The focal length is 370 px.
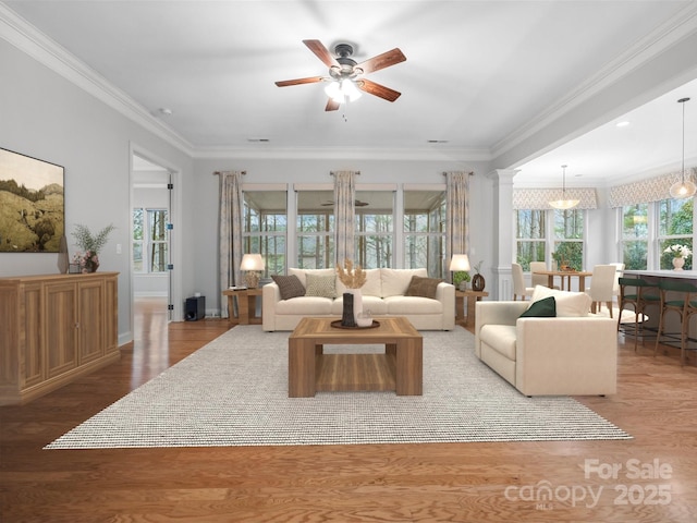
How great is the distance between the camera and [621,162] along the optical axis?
7168 mm

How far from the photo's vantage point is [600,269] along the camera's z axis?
6.26 meters

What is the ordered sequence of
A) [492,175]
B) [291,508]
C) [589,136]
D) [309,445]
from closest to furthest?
[291,508] < [309,445] < [589,136] < [492,175]

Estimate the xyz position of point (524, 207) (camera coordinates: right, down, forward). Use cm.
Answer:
(408, -125, 866)

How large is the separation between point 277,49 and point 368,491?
137 inches

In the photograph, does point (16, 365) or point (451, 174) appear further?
point (451, 174)

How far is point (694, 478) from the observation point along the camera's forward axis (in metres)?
1.84

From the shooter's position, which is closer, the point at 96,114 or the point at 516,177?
the point at 96,114

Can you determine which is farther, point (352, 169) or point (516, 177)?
point (516, 177)

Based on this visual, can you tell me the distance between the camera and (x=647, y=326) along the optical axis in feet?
16.3

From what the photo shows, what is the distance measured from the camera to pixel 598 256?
29.1 feet

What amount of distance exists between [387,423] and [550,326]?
4.76 feet

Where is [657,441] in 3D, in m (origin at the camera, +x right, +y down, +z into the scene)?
(1.81, 1.06, 2.19)

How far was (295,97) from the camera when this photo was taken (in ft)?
14.3

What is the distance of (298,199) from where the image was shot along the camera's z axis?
675 cm

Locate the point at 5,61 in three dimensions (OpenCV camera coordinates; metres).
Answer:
(-2.73, -1.59, 2.97)

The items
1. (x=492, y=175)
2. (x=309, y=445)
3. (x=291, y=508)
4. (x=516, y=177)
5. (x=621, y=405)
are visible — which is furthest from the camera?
(x=516, y=177)

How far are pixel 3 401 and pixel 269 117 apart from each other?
4.02 metres

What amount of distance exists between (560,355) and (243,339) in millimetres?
3545

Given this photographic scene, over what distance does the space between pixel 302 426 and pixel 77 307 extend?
7.73ft

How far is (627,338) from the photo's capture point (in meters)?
4.83

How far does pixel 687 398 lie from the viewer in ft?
9.34

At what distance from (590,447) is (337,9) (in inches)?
133
